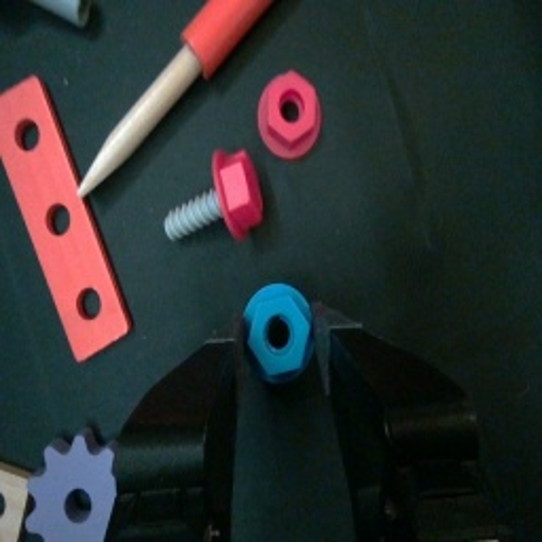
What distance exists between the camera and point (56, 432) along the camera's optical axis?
148 mm

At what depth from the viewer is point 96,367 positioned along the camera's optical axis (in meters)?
0.15

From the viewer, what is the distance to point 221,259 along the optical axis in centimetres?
15.0

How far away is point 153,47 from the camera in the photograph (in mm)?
150

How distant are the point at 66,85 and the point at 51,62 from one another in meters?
0.01

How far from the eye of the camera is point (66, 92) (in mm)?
149

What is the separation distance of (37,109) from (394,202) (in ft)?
0.54

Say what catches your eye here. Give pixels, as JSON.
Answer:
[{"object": "red bolt", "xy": [221, 200]}]

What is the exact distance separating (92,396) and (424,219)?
16.3 centimetres

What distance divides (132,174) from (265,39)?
0.249ft

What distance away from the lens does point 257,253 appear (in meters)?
0.15

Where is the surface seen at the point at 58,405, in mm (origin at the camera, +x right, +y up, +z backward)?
(-96, -45, -148)

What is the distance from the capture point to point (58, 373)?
0.485 ft

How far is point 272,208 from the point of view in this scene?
0.15 m

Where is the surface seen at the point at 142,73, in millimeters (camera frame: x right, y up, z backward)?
(-59, 68, -150)
